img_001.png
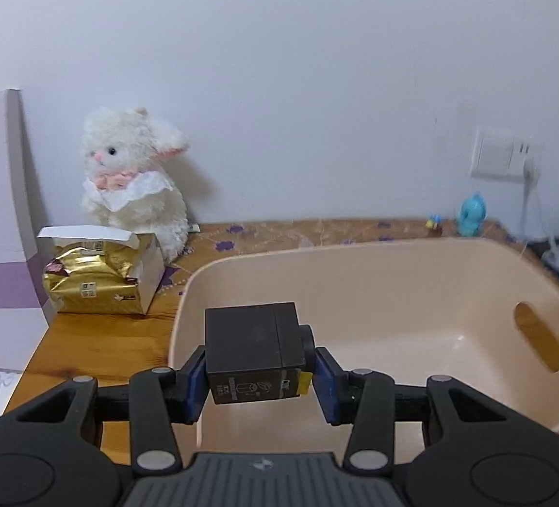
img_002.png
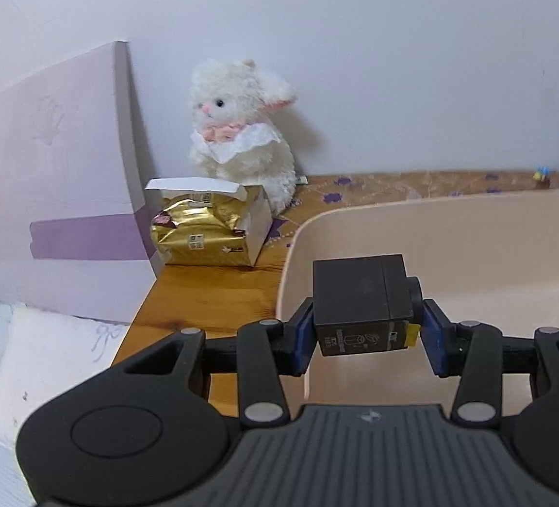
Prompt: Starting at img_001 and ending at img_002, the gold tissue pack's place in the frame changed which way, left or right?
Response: Right.

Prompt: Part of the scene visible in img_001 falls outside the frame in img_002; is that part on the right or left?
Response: Right.

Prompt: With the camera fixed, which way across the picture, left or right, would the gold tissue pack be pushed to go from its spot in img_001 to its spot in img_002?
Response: Right.

